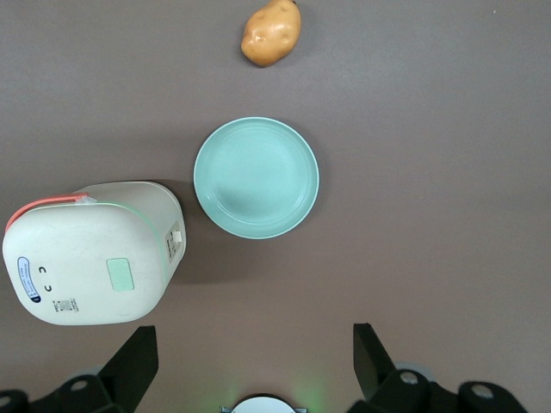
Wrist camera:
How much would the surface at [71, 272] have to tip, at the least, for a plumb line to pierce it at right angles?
Roughly 1°.
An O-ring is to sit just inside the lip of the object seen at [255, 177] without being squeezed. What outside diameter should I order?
Roughly 19 centimeters.
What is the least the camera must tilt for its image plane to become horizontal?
Roughly 18°.
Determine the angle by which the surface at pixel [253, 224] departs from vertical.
Roughly 63°.
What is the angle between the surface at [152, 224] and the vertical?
Roughly 0°.
